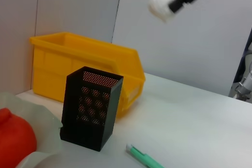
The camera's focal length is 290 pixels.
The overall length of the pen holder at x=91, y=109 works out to 0.130 meters.
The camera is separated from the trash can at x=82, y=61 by 0.559 meters.
